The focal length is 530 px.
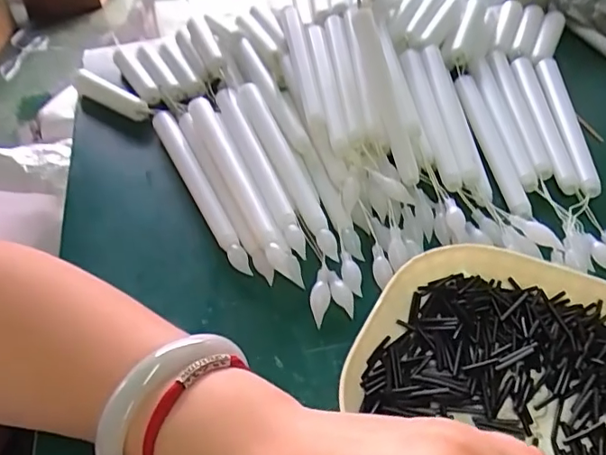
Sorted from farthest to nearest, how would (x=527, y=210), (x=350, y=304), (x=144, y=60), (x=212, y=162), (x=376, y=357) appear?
(x=144, y=60)
(x=212, y=162)
(x=527, y=210)
(x=350, y=304)
(x=376, y=357)

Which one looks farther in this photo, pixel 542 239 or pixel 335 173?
pixel 335 173

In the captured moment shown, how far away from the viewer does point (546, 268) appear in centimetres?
27.3

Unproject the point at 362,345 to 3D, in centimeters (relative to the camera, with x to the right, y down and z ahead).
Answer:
(2.8, 5.5, 24.9)

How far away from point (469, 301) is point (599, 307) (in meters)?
0.06

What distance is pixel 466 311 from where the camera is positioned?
269 millimetres

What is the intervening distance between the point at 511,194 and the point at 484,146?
5.0 centimetres

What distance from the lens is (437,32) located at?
448 millimetres

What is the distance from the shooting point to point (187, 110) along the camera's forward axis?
407 millimetres

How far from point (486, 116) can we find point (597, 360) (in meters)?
0.20

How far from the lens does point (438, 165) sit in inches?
13.30

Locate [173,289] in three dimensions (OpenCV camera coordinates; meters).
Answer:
(-0.076, 0.036, 0.312)

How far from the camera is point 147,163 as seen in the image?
39.0cm

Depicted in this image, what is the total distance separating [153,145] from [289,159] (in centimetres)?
11.8

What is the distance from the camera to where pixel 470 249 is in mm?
284

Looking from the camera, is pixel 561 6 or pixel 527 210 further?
pixel 561 6

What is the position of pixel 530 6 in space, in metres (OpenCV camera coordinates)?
(0.212, -0.206, 0.485)

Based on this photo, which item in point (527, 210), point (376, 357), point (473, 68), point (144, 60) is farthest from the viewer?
point (144, 60)

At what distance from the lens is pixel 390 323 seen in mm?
266

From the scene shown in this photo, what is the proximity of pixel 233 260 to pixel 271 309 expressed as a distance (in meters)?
0.04

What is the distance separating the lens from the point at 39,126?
2.506ft

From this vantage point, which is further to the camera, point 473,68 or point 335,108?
point 473,68

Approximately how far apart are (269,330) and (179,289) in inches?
2.46
